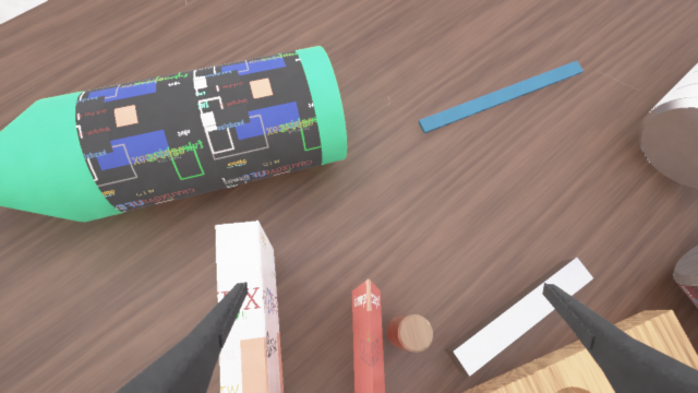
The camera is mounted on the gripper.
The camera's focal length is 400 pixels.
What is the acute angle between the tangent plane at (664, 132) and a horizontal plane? ~90°
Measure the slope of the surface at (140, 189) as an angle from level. ~67°
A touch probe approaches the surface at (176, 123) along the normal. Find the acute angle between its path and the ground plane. ~73°
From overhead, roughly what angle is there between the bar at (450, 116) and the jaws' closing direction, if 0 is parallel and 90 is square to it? ~24°
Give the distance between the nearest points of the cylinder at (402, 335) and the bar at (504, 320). ~19 mm
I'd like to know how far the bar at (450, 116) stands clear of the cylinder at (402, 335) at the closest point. ~127 mm
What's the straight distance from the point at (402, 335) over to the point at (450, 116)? ~160 mm
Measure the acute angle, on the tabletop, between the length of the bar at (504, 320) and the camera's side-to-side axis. ~33°
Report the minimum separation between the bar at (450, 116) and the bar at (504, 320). ~119 mm
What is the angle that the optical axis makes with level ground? ~72°
